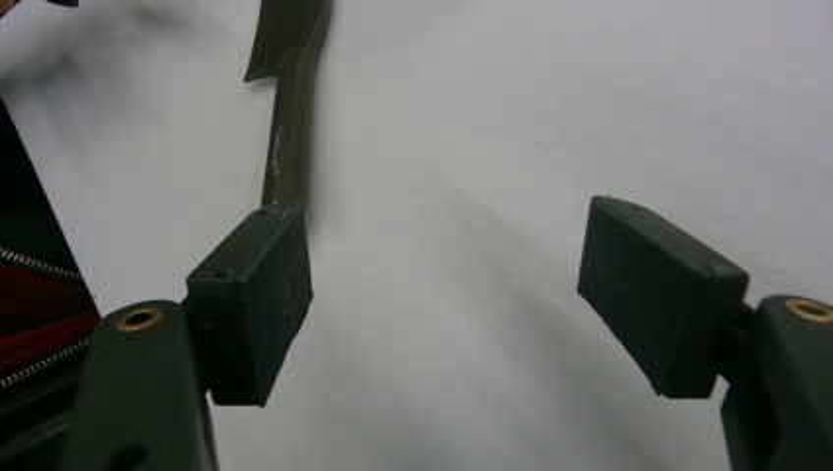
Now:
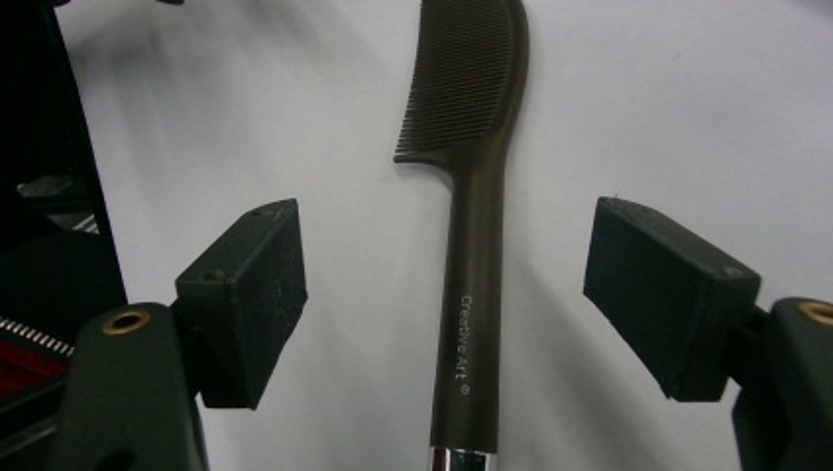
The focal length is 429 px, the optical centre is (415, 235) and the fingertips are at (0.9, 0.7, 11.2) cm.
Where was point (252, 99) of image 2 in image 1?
[147, 77]
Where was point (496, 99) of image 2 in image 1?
[307, 23]
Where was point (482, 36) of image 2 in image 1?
out of view
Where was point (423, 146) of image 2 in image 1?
[262, 64]
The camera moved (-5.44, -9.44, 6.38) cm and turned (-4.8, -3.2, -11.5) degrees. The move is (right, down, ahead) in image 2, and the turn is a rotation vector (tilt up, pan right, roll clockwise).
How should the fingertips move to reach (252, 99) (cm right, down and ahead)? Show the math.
Same point in image 1: (147, 77)
Lens distortion: small
With the camera's turn undone = (147, 77) rotated by (4.8, 3.2, 11.5) degrees = (210, -9)
Shift in y = -9 - 99 = -108 px
Pixels from centre = -9 - 235 = -244 px
Depth = (focal length · move down - pixels from centre · move ahead) / shift = (429 · (-9.44) - (-244) · 6.38) / (-108) = (-4049.76 - (-1556.72)) / (-108) = -2493.04 / (-108) = 23.1 cm
Right of the camera = (x - centre x) · depth / focal length = (252 - 415) · 23.1 / 429 = -8.8 cm
Down from the camera = (y - centre y) · depth / focal length = (99 - 235) · 23.1 / 429 = -7.3 cm
Offset = (right, down, depth) - fingertips = (-8.8, -7.3, 23.1) - (0.9, 0.7, 11.2) = (-9.7, -8.0, 11.9) cm
Between the fingers? no
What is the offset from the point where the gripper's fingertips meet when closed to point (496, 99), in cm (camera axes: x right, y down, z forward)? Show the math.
Same point in image 1: (307, 23)
Lens distortion: small
With the camera's turn undone = (307, 23) rotated by (4.8, 3.2, 11.5) degrees = (377, -37)
Shift in y = -37 - 99 = -136 px
Pixels from centre = -37 - 235 = -272 px
Depth = (focal length · move down - pixels from centre · move ahead) / shift = (429 · (-9.44) - (-272) · 6.38) / (-136) = (-4049.76 - (-1735.36)) / (-136) = -2314.4 / (-136) = 17.0 cm
Right of the camera = (x - centre x) · depth / focal length = (496 - 415) · 17.0 / 429 = 3.2 cm
Down from the camera = (y - centre y) · depth / focal length = (99 - 235) · 17.0 / 429 = -5.4 cm
Offset = (right, down, depth) - fingertips = (3.2, -5.4, 17.0) - (0.9, 0.7, 11.2) = (2.3, -6.1, 5.8) cm
Between the fingers? no
